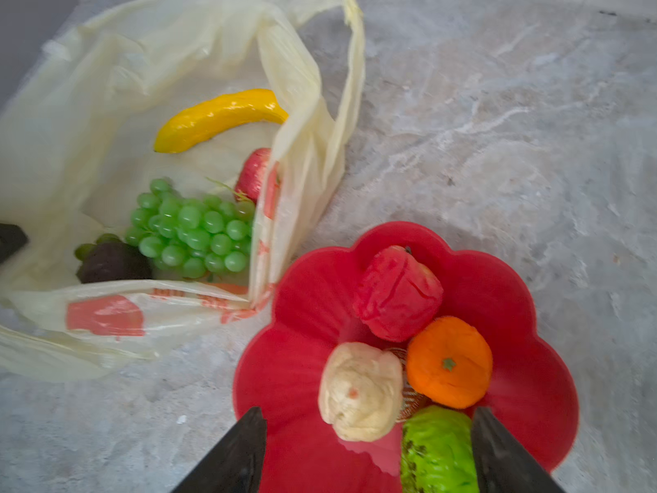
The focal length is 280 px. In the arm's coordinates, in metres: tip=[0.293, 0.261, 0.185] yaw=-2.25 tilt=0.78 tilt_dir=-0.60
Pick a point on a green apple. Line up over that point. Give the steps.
Green apple: at (438, 452)
Spot straight below the gripper: (379, 388)
Error right in the picture: about 0.038 m
Error up in the picture: about -0.036 m
Picture right, in the arm's axes = (cos(yaw), sin(yaw)) = (cos(-2.25), sin(-2.25)) = (-0.628, -0.778)
Picture up, in the arm's axes = (-sin(yaw), cos(yaw)) = (0.778, -0.628)
Move = error right * picture right + error up * picture up = 0.038 * (-0.628, -0.778) + (-0.036) * (0.778, -0.628) = (-0.052, -0.007) m
Goal = tip + move = (0.293, 0.261) + (-0.052, -0.007) = (0.241, 0.254) m
Length of the move = sqrt((-0.052)^2 + (-0.007)^2) = 0.052 m
Lined up before moving (within 0.02 m)? 0.052 >= 0.02, so no
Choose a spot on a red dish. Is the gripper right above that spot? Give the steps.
Red dish: at (503, 300)
Spot straight below the gripper: (379, 388)
Error right in the picture: about 0.104 m
Error up in the picture: about 0.062 m
Picture right, in the arm's axes = (cos(yaw), sin(yaw)) = (cos(-2.25), sin(-2.25)) = (-0.628, -0.778)
Picture up, in the arm's axes = (-sin(yaw), cos(yaw)) = (0.778, -0.628)
Move = error right * picture right + error up * picture up = 0.104 * (-0.628, -0.778) + 0.062 * (0.778, -0.628) = (-0.017, -0.120) m
Goal = tip + move = (0.293, 0.261) + (-0.017, -0.120) = (0.276, 0.141) m
Length of the move = sqrt((-0.017)^2 + (-0.120)^2) = 0.121 m
Lined up (within 0.02 m)? 0.121 >= 0.02, so no
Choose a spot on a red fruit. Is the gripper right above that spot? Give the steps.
Red fruit: at (397, 292)
Spot straight below the gripper: (379, 388)
Error right in the picture: about 0.013 m
Error up in the picture: about 0.062 m
Picture right, in the arm's axes = (cos(yaw), sin(yaw)) = (cos(-2.25), sin(-2.25)) = (-0.628, -0.778)
Picture up, in the arm's axes = (-sin(yaw), cos(yaw)) = (0.778, -0.628)
Move = error right * picture right + error up * picture up = 0.013 * (-0.628, -0.778) + 0.062 * (0.778, -0.628) = (0.040, -0.049) m
Goal = tip + move = (0.293, 0.261) + (0.040, -0.049) = (0.333, 0.212) m
Length of the move = sqrt(0.040^2 + (-0.049)^2) = 0.063 m
Lined up (within 0.02 m)? 0.063 >= 0.02, so no
